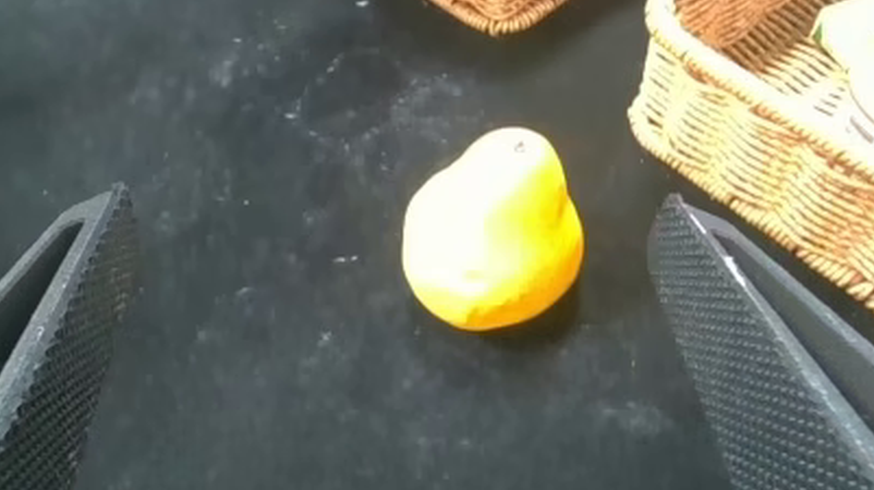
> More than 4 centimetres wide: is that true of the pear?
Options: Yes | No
Yes
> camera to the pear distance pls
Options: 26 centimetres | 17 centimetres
26 centimetres
